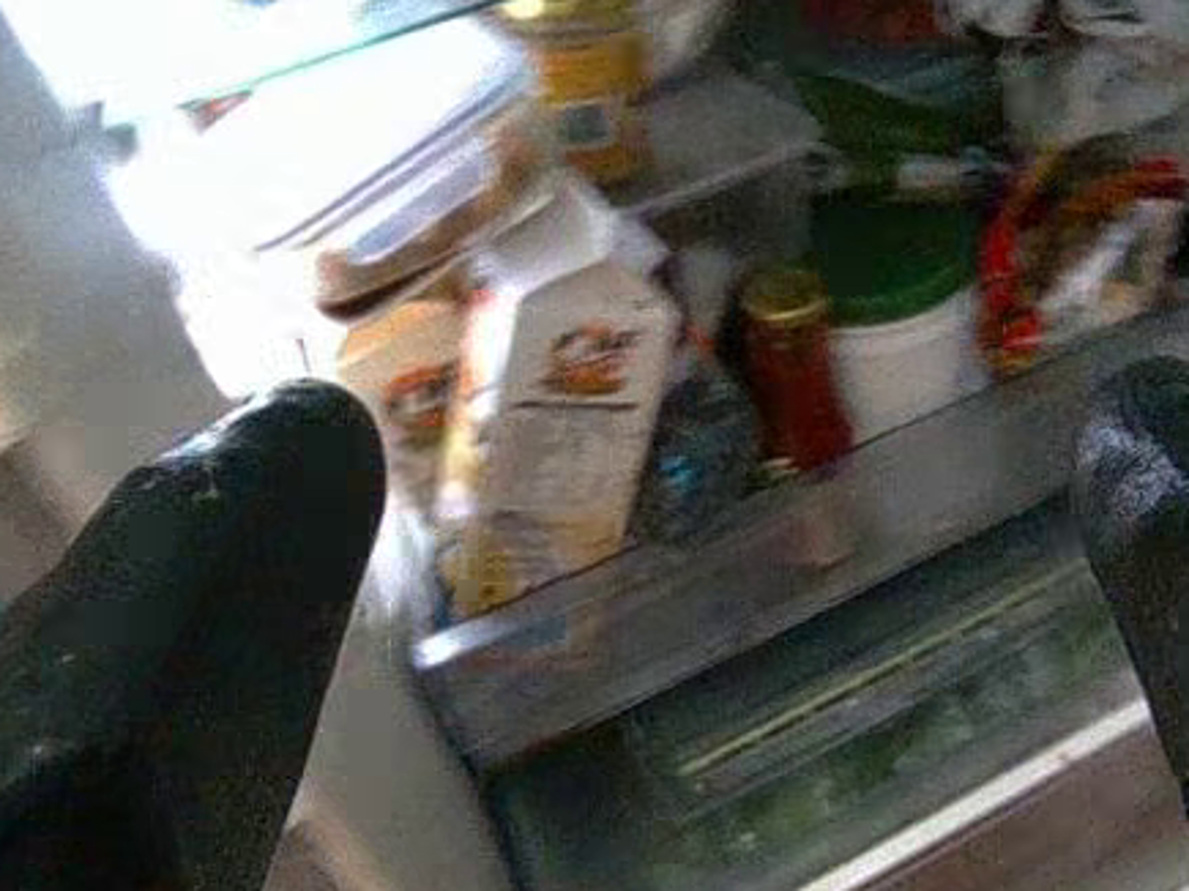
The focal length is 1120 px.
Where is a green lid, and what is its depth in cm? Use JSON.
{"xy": [892, 261], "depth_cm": 51.5}
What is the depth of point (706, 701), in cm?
55.8
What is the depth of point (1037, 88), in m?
0.516
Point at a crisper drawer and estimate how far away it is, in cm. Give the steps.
Pixel: (657, 834)
Edges: (761, 649), (865, 860)
Apparent size = √((865 - 761)² + (860 - 649)²) = 235 px
Actual size ≈ 11.4 cm
Distance from the camera = focal length × actual size / apparent size = 1120 × 11.4 / 235 = 54.3 cm
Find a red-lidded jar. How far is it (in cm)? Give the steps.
Pixel: (783, 299)
Edges: (775, 265), (811, 469)
Apparent size = √((811 - 775)² + (469 - 265)²) = 207 px
Actual size ≈ 9.8 cm
Distance from the camera = focal length × actual size / apparent size = 1120 × 9.8 / 207 = 53.0 cm
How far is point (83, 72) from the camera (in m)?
0.348
